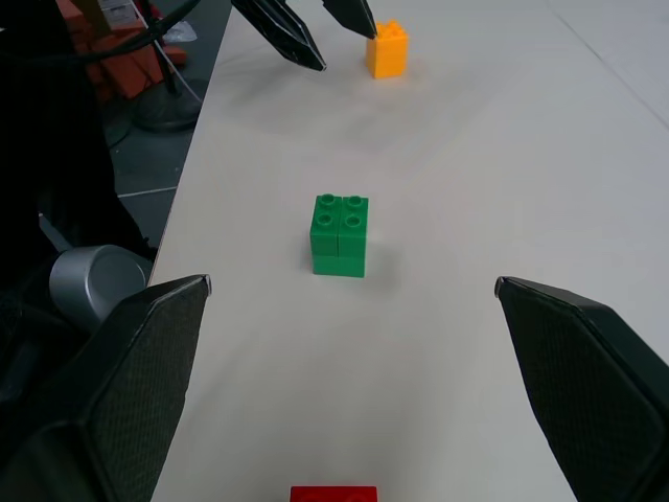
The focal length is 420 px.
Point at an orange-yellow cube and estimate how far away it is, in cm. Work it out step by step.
Pixel: (389, 49)
Endpoints: (367, 49), (408, 49)
Size in the image = 408 − 367 = 41 px
True size ≈ 3.7 cm
Depth = focal length × true size ÷ size in the image = 420 × 3.7 ÷ 41 = 37.9 cm
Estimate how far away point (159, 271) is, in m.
0.270
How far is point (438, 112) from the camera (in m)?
0.350
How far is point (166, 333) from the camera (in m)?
0.076
